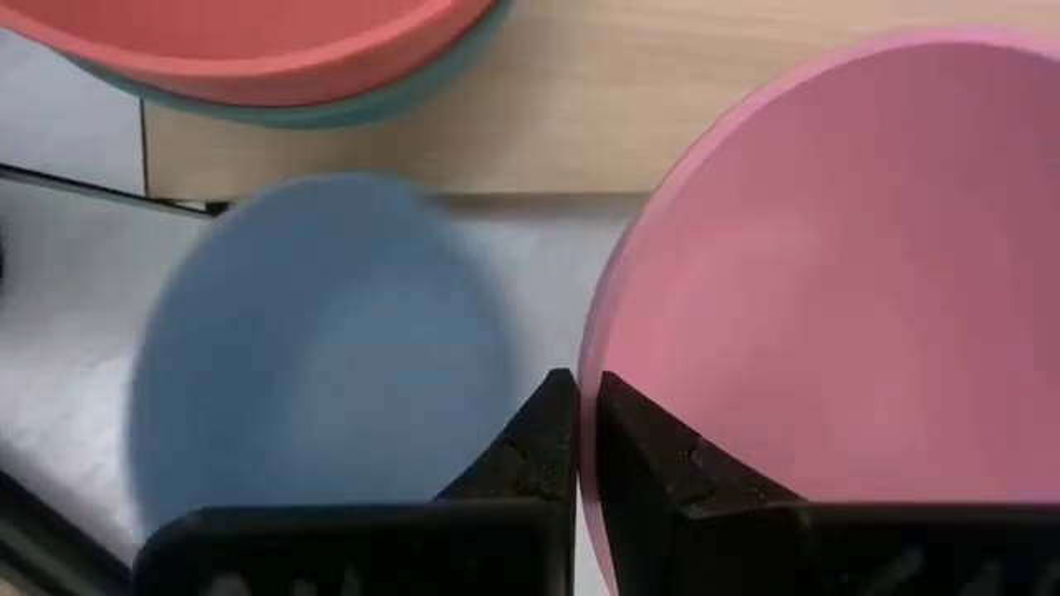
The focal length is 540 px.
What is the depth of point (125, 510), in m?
0.24
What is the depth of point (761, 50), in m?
0.21
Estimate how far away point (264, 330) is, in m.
0.21
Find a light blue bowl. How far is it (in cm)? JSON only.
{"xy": [325, 396], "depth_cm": 23.3}
